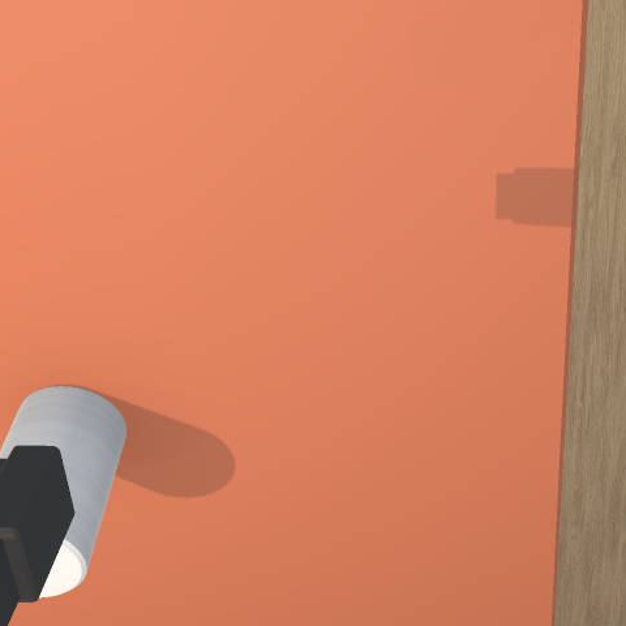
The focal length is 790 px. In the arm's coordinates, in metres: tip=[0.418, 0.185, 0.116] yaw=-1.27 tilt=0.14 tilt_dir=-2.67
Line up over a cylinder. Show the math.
Cylinder: pixel (86, 464)
Going straight down, the gripper lands at: (351, 127)
Offset right in the image ≈ -0.085 m
Offset up in the image ≈ -0.103 m
Image right, in the arm's axes = (cos(yaw), sin(yaw)) = (cos(-1.27), sin(-1.27)) = (0.296, -0.955)
Image up, in the arm's axes = (-sin(yaw), cos(yaw)) = (0.955, 0.296)
Move = offset right · image right + offset up · image up = -0.085 · (0.296, -0.955) + (-0.103) · (0.955, 0.296) = (-0.124, 0.051) m
New position = tip + move = (0.418, 0.185) + (-0.124, 0.051) = (0.294, 0.236) m
Length of the move = √((-0.124)² + 0.051²) = 0.134 m
Lined up already (within 0.02 m)? 0.134 ≥ 0.02, so no
